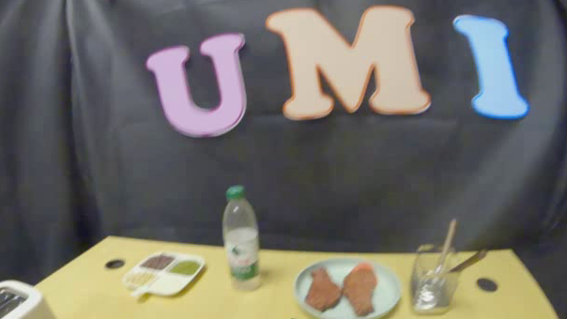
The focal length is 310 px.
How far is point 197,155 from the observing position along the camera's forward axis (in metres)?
0.822

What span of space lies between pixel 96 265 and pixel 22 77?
75.7 cm

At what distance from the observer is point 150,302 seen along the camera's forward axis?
0.496 m

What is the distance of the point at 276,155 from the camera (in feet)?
2.533

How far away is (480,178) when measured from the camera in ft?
2.189

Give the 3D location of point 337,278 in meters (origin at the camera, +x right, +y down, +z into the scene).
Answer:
(0.119, 0.267, 0.576)

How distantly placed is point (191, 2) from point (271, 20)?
0.242m

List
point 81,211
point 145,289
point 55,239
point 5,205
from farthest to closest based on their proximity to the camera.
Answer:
point 81,211 > point 55,239 > point 5,205 > point 145,289

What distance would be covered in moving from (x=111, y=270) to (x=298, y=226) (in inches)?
19.79

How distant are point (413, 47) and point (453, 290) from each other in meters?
0.590

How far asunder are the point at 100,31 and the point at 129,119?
1.239 ft

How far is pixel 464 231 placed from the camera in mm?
694

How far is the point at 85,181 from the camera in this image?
88.8 centimetres

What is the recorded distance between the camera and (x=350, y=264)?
2.014 ft

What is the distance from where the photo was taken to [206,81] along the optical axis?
0.772 m

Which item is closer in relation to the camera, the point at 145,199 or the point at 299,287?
the point at 299,287

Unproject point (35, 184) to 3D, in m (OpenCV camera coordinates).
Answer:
(-0.775, 0.056, 0.742)

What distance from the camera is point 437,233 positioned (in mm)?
713

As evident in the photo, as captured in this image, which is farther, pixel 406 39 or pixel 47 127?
pixel 47 127

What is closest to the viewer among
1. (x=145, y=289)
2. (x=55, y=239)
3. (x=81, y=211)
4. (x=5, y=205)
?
(x=145, y=289)

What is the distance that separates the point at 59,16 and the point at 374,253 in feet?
4.471

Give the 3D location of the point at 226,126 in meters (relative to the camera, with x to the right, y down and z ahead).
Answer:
(-0.143, -0.101, 0.786)

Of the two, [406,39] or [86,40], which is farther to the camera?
[86,40]
